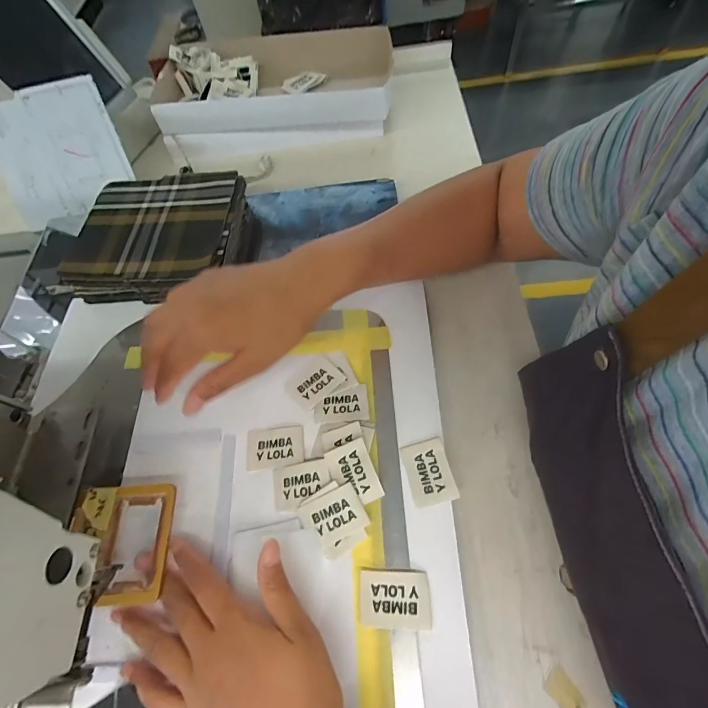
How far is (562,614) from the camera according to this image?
0.890 feet

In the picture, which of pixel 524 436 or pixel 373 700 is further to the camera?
pixel 524 436

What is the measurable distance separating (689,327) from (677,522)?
9.7 centimetres

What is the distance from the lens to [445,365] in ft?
1.184

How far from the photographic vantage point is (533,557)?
0.288m

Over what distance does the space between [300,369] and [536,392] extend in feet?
0.658

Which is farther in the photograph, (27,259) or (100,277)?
(27,259)

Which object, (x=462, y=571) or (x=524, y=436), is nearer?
(x=462, y=571)

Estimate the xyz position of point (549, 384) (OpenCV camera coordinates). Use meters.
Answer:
(0.136, 0.021, 0.263)

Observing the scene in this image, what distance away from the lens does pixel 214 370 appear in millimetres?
268

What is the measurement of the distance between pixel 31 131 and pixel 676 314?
2.180 feet

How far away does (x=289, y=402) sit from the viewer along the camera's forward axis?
34.0 centimetres

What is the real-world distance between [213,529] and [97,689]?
12.0 centimetres

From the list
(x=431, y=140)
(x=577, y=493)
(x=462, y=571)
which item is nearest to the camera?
(x=577, y=493)

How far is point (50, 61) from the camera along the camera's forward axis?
51.1 centimetres

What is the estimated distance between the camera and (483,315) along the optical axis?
377mm

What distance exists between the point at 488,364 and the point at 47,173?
587 millimetres

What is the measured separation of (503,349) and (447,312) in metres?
0.065

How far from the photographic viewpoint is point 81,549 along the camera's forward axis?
21.8cm

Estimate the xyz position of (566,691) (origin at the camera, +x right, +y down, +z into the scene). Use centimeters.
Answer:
(14.0, 22.2, 24.9)

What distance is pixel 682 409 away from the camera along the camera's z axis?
7.42 inches

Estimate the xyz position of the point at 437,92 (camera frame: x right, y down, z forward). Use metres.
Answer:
(0.125, -0.391, 0.565)

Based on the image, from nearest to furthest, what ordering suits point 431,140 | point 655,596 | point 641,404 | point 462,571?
point 655,596 → point 641,404 → point 462,571 → point 431,140
